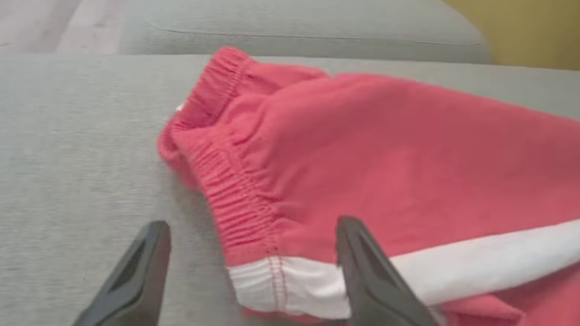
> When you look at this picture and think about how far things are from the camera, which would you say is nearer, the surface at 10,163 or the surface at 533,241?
surface at 533,241
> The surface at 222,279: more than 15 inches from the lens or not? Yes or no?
No
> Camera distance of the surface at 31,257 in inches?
6.8
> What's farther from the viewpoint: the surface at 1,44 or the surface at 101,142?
surface at 1,44
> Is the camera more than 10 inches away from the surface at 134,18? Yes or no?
Yes
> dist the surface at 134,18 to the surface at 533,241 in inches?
22.4
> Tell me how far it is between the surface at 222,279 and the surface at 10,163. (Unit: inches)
5.6
